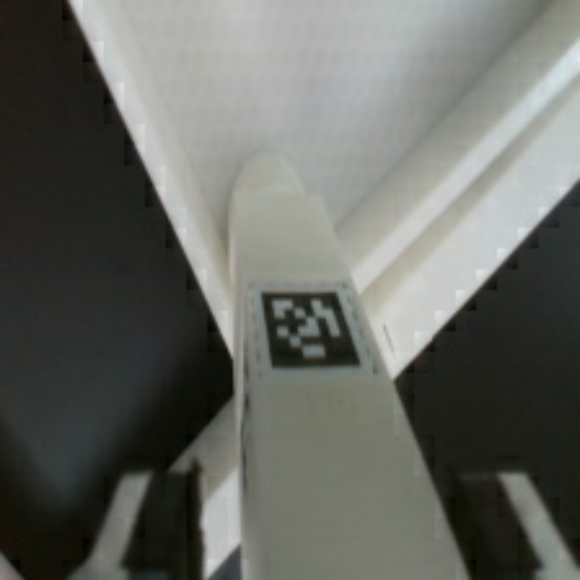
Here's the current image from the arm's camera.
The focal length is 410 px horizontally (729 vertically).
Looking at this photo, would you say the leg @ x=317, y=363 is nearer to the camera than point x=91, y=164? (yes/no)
yes
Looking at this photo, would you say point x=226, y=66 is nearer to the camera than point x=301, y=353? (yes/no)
no
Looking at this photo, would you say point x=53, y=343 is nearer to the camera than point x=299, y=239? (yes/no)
no
